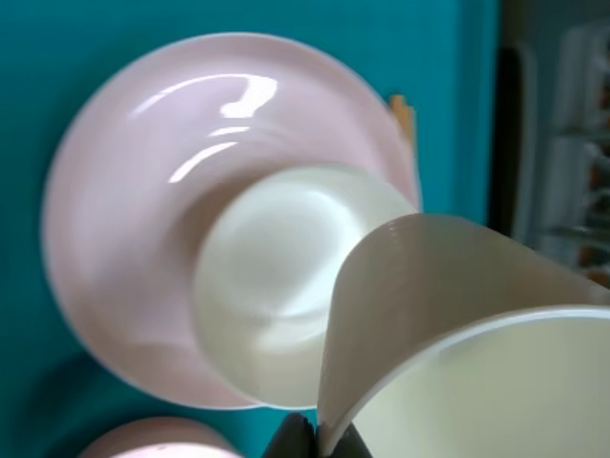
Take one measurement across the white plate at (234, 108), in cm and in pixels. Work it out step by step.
True span ≈ 18.0 cm
Opposite edges: (91, 353), (329, 57)
Apparent span = sqrt((329 - 91)^2 + (353 - 57)^2) = 380 px
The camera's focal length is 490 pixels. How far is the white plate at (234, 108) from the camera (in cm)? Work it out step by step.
Distance from the camera = focal length * true span / apparent span = 490 * 18.0 / 380 = 23.2 cm
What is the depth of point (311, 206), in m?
0.267
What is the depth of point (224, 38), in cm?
21.8
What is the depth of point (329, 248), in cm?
27.6
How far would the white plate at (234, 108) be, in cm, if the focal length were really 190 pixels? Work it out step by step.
Distance from the camera = focal length * true span / apparent span = 190 * 18.0 / 380 = 9.0 cm
